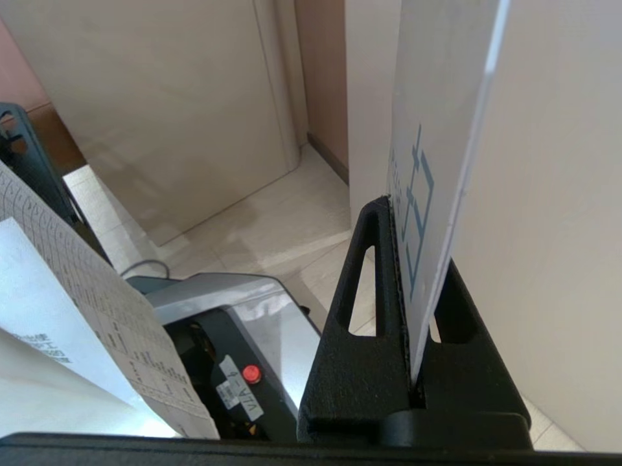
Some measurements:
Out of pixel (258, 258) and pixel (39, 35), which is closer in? Pixel (39, 35).
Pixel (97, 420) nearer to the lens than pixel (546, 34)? Yes.
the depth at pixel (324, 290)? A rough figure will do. 98 cm.
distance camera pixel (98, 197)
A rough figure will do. 119 cm.
